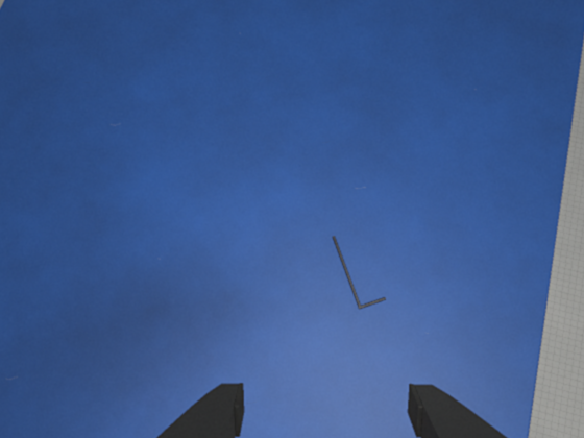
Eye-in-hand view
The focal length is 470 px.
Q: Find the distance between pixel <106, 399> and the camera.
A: In camera coordinates, pixel <106, 399> has a depth of 0.410 metres.
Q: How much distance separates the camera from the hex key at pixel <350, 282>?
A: The depth of the hex key at pixel <350, 282> is 0.435 metres.
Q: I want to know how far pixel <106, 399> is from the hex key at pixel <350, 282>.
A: The distance from pixel <106, 399> to the hex key at pixel <350, 282> is 0.242 metres.
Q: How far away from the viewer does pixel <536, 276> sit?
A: From the lens, pixel <536, 276> is about 0.438 metres away.
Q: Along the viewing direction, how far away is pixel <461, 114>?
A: The camera sees pixel <461, 114> at a depth of 0.485 metres.
